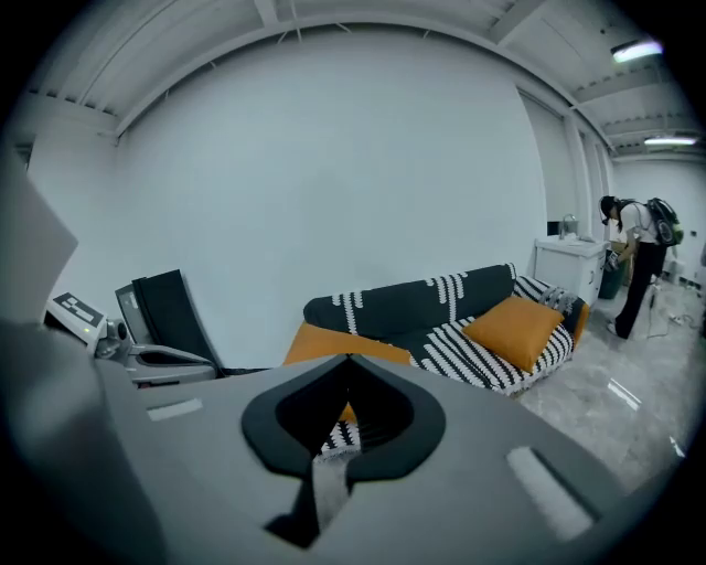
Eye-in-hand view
* **pixel (412, 345) distance from lens:** 86.5 cm.
* **closest to lens, pixel (365, 128) or pixel (230, 235):** Pixel (365, 128).
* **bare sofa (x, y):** Not in the image.
* **the sofa at pixel (430, 309) depth estimate:** 99.5 cm.
